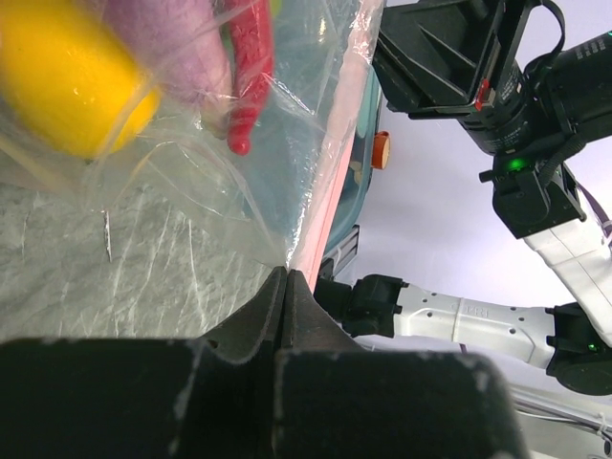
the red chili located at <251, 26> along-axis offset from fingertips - 8.6 centimetres
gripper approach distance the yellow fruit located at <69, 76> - 5.6 centimetres
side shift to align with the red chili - left: 1.8 centimetres
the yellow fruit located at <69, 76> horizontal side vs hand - left
